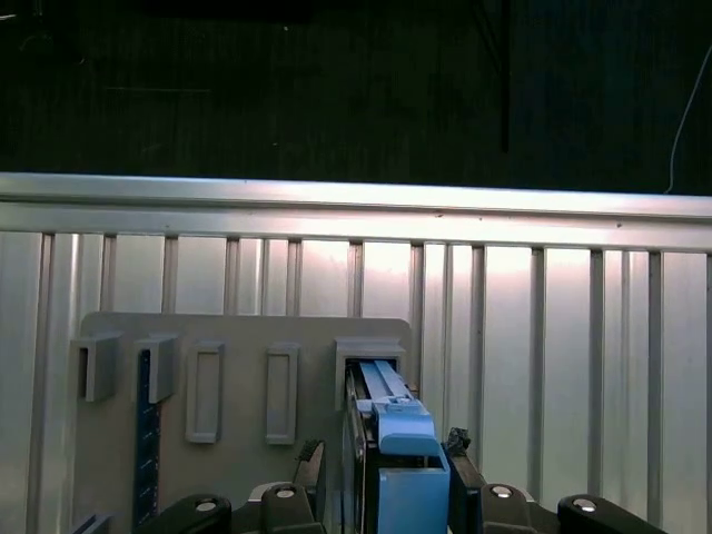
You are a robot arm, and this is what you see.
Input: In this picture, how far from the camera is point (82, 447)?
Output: That's 10.5 inches.
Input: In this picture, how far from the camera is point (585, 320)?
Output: That's 11.3 inches.
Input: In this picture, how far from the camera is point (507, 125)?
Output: That's 43.6 inches.
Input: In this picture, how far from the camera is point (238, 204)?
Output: That's 11.1 inches.
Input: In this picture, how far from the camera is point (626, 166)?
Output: That's 44.1 inches.
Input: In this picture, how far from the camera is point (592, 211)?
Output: That's 11.4 inches.
